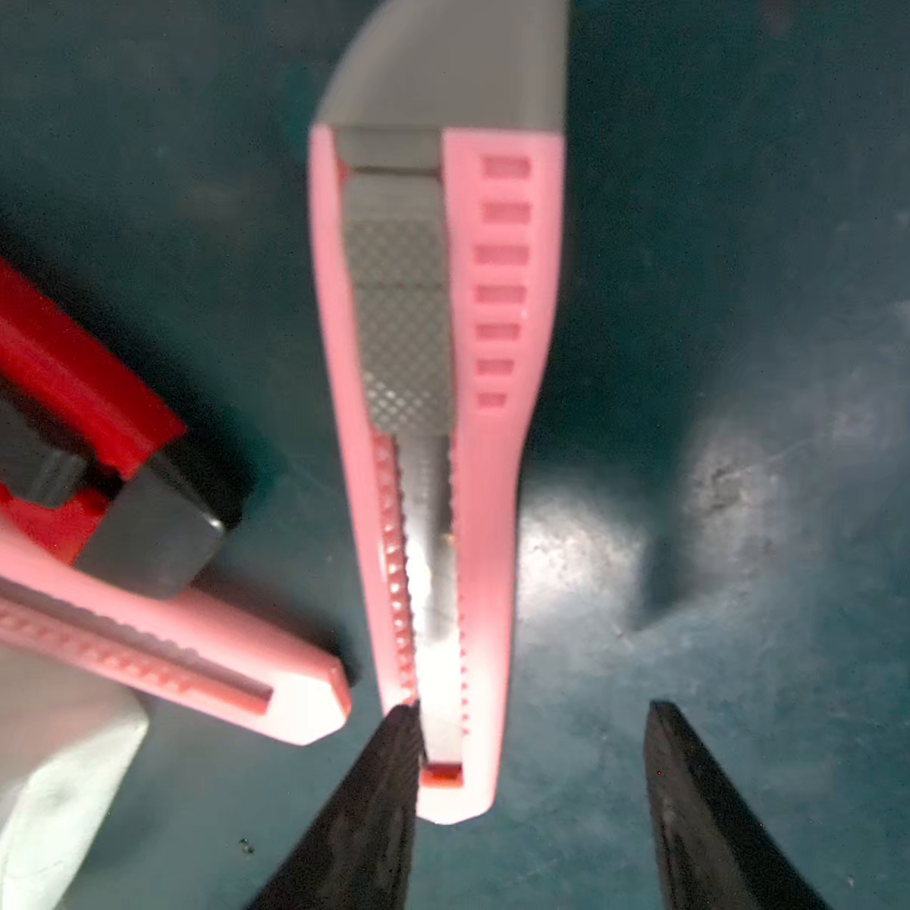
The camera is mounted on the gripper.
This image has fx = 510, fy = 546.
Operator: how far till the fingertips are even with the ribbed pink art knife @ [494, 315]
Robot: 1 centimetre
